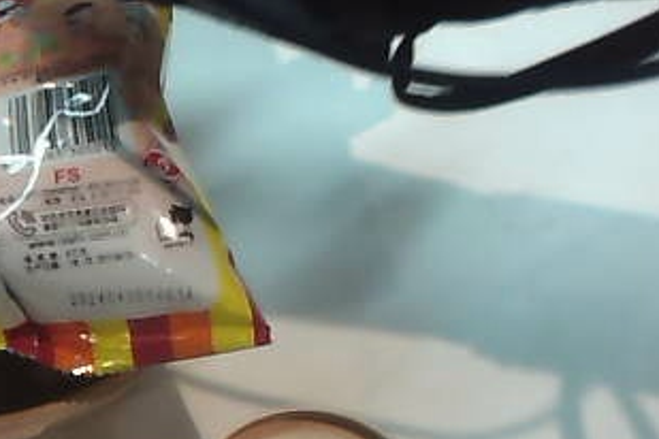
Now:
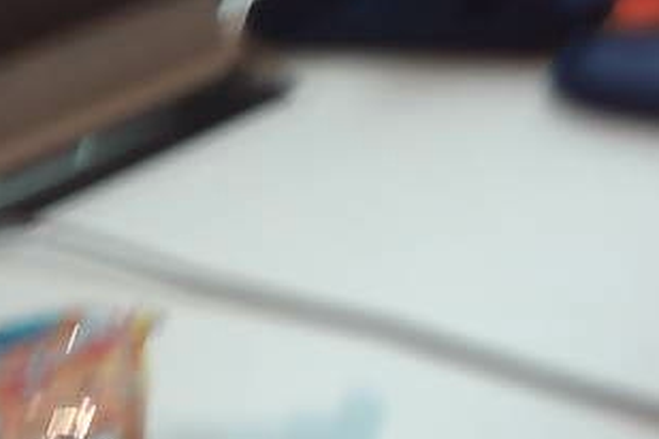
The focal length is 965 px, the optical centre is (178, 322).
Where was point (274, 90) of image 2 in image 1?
out of view
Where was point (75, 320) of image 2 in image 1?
out of view
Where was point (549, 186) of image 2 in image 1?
out of view
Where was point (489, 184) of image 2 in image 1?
out of view
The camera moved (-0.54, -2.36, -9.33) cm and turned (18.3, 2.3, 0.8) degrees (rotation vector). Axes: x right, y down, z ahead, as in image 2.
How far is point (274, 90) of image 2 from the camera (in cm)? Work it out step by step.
In image 1: out of view, so can't triangulate
Depth by eye ≈ 74.3 cm
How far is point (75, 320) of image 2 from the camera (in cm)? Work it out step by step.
In image 1: out of view, so can't triangulate
Depth by eye ≈ 42.4 cm
